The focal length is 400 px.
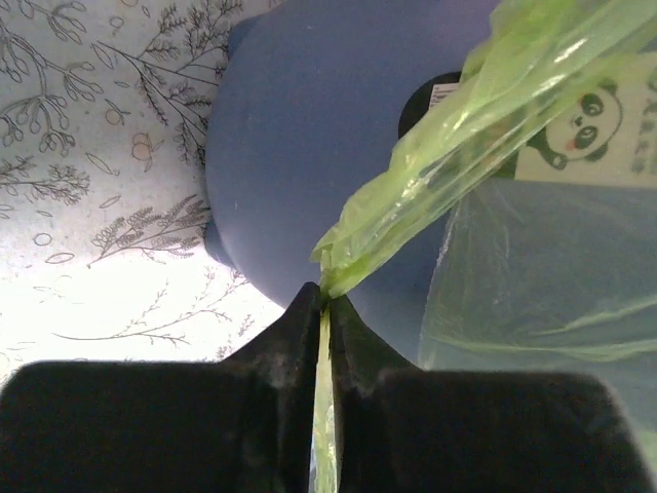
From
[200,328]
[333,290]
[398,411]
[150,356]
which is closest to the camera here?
[398,411]

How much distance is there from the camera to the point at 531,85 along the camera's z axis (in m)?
0.105

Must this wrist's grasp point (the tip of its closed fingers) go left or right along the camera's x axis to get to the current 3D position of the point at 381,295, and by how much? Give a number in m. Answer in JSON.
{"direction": "right", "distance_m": 0.020}

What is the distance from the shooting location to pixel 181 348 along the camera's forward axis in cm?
25.0

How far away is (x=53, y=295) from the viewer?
185mm

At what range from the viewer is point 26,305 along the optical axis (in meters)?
0.177

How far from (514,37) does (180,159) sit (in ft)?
0.577

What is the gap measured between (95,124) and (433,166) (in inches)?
6.22

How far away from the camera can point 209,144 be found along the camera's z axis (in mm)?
212

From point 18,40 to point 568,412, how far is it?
0.689ft

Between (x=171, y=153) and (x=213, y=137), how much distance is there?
0.027 meters

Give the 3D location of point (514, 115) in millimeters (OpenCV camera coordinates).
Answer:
(51, -37, 107)

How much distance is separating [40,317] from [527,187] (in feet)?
0.681

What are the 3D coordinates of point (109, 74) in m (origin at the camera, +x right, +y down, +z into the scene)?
(-0.102, -0.083, 0.183)

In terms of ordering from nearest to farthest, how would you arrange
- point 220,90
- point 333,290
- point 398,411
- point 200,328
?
point 398,411
point 333,290
point 220,90
point 200,328

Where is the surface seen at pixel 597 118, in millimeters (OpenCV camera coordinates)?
(69, -34, 101)

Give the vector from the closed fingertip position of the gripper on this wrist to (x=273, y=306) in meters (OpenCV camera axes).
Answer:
(-0.041, 0.026, 0.162)

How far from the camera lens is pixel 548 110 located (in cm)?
10.5

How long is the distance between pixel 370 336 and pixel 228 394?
65 millimetres

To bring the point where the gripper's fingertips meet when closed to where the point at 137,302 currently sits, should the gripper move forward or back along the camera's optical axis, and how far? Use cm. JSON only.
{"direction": "forward", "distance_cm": 7.0}

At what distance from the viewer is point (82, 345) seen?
0.658 ft

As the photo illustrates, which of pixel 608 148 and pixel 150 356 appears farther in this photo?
pixel 150 356

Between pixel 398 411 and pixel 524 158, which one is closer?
pixel 398 411

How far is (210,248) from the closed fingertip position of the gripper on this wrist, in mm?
120

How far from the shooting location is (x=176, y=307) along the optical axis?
0.791 ft

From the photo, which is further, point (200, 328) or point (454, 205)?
point (200, 328)

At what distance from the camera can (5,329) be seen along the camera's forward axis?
0.566 ft
